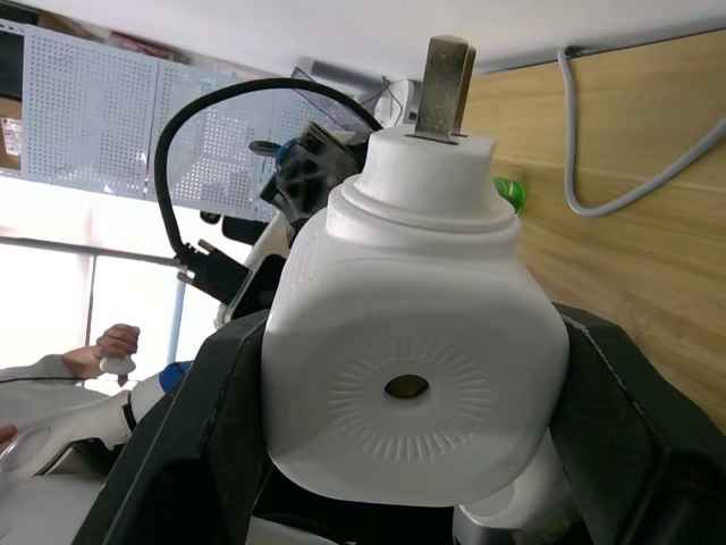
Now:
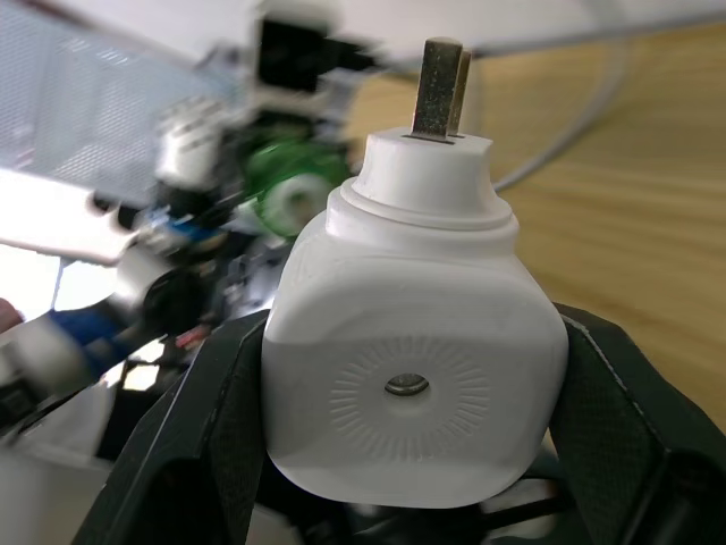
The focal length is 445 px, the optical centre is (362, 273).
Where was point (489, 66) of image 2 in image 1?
[586, 64]
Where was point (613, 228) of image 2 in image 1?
out of view
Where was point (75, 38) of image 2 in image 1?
[178, 70]
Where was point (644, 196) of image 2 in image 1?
out of view
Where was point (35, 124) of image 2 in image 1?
[151, 153]
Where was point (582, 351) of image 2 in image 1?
on the gripper
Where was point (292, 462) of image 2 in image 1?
on the gripper
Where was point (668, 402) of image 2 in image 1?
on the gripper
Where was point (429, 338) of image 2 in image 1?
moved
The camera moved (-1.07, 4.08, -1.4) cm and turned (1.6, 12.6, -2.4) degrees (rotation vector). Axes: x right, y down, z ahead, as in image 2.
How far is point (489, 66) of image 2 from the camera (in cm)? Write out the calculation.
Same point in image 1: (586, 64)
Lens distortion: small
Without the rotation = (586, 64) rotated by (-1.6, -12.6, 2.4) degrees = (479, 102)
Disparity in y = 102 - 66 = 36 px
Pixels from centre = 102 - 273 = -171 px
Depth = (focal length * move down - pixels from centre * move ahead) / disparity = (445 * 4.08 - (-171) * (-1.4)) / 36 = (1815.6 - 239.4) / 36 = 1576.2 / 36 = 43.8 cm
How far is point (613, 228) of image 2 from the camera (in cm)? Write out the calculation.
Same point in image 1: out of view, so can't triangulate
Depth by eye: about 30.9 cm
